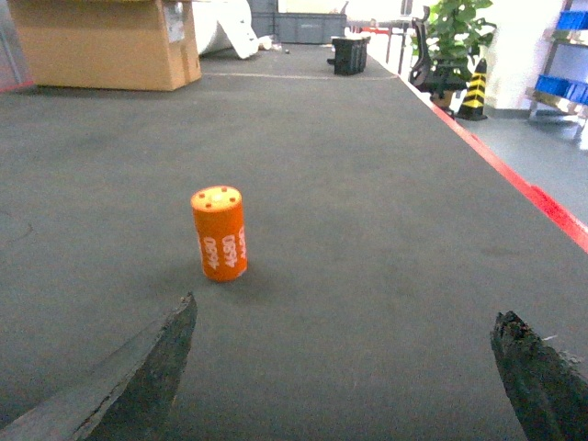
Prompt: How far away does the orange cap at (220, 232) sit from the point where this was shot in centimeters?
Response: Around 33 cm

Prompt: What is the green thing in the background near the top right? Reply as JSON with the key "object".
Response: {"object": "plant"}

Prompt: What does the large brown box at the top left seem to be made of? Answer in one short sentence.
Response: The box seems to be made of cardboard.

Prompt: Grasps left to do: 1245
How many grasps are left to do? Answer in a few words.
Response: 1245 grasps

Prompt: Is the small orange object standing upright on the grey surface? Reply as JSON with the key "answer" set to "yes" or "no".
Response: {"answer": "yes"}

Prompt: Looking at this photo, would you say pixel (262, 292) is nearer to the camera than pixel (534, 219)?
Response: Yes

